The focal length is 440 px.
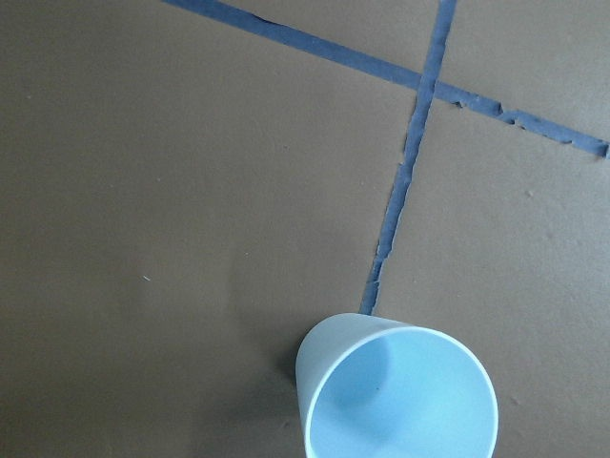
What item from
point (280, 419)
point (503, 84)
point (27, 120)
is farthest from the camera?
point (503, 84)

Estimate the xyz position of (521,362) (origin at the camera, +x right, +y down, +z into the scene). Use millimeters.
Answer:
(131, 79, 269)

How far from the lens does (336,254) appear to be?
246mm

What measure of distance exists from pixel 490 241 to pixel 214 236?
160 millimetres

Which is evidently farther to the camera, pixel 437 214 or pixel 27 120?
pixel 437 214

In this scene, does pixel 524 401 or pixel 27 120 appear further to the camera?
pixel 524 401

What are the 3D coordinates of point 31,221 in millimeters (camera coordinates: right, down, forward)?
(-135, -5, 218)

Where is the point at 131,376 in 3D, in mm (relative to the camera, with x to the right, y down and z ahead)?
(-90, 74, 228)

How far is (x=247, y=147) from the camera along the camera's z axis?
0.236m

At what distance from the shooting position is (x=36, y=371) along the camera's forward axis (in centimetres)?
22.0

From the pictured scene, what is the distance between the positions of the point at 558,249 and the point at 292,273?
6.51 inches

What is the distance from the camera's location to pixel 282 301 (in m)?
0.241

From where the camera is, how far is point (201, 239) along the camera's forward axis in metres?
0.233

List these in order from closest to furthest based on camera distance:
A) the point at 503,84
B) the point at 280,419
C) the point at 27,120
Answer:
the point at 27,120
the point at 280,419
the point at 503,84

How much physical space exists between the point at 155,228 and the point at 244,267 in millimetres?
50

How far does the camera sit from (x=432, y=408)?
0.208 metres

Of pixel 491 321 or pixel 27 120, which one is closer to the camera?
pixel 27 120

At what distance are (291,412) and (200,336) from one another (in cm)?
6.5

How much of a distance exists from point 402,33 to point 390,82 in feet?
0.094

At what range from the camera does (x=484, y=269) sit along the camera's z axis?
263 millimetres

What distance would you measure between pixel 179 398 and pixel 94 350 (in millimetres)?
50

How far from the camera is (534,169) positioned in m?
0.268

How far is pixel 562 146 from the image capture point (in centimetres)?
27.1
